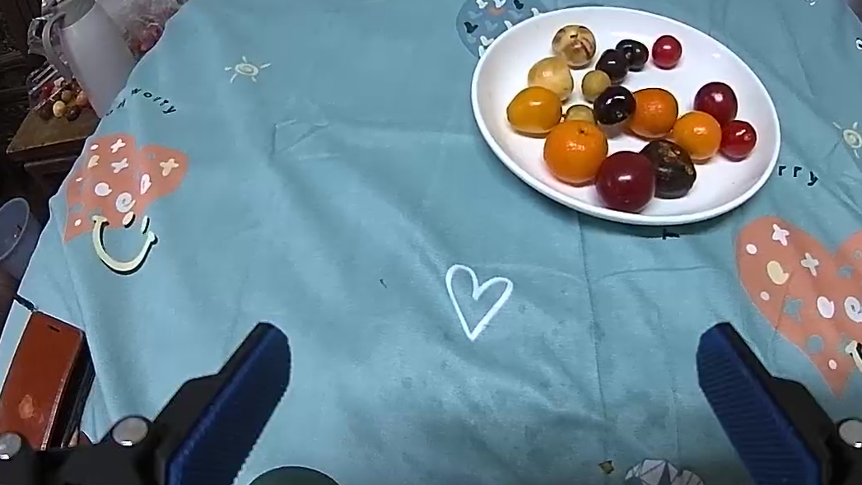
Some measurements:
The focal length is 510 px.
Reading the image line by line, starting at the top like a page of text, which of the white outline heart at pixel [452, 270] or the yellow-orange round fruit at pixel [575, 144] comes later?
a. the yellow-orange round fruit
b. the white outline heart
b

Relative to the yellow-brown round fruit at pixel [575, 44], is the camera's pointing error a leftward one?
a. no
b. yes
b

